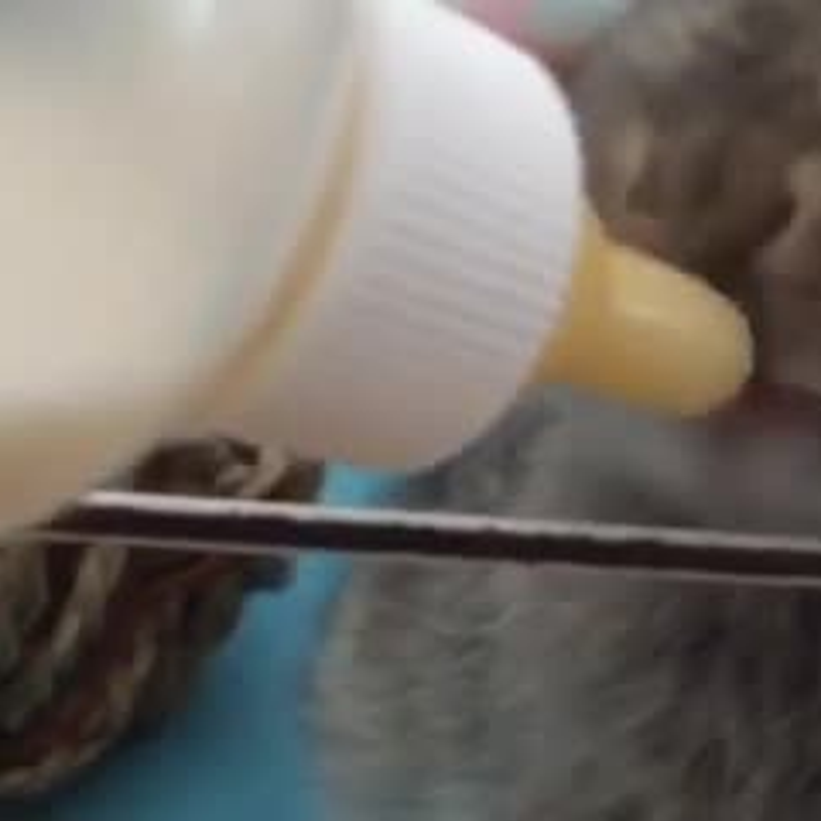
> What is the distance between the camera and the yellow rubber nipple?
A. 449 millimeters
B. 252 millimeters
A
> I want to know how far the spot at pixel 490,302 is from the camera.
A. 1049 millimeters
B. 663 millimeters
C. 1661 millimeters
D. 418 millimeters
D
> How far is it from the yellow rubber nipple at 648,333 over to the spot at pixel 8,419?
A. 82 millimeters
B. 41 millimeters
A
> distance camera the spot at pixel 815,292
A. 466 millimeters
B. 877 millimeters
A
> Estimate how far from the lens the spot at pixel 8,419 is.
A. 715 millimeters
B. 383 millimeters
B
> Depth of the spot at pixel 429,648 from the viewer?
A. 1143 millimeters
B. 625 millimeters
B
